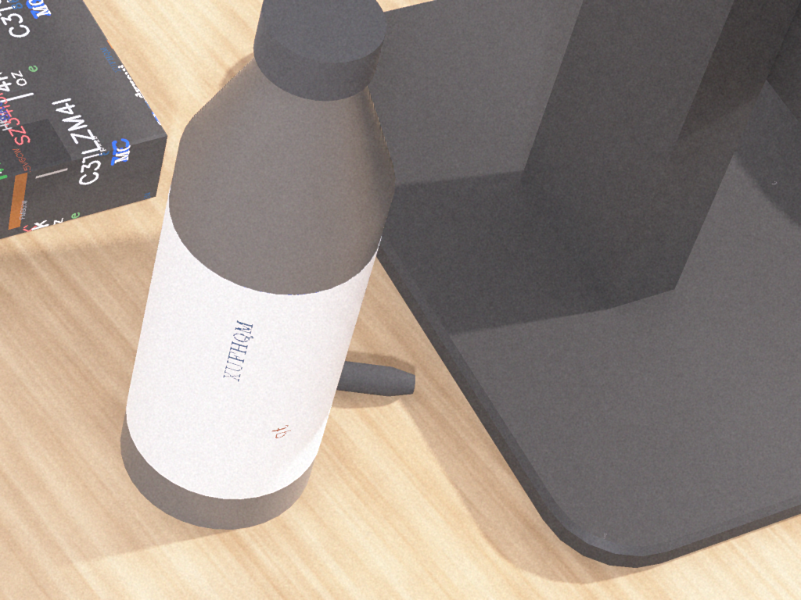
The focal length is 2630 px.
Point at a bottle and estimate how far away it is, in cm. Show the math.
Pixel: (261, 270)
Edge pixels: (159, 237), (368, 280)
Span in the image = sqrt((368 - 159)^2 + (280 - 237)^2) = 213 px
Actual span ≈ 5.4 cm
Distance from the camera = focal length * actual span / span in the image = 2630 * 5.4 / 213 = 66.7 cm
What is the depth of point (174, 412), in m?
0.70
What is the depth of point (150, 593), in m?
0.72
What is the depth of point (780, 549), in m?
0.77
